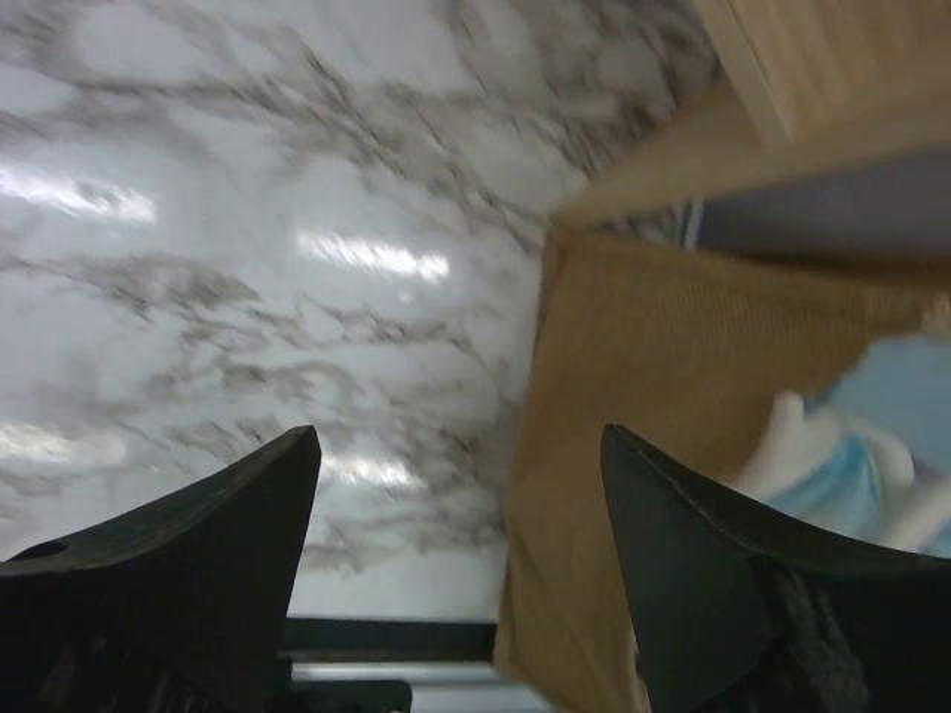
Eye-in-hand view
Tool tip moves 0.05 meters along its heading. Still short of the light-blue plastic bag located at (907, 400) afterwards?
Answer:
nope
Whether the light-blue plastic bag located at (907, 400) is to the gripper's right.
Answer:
yep
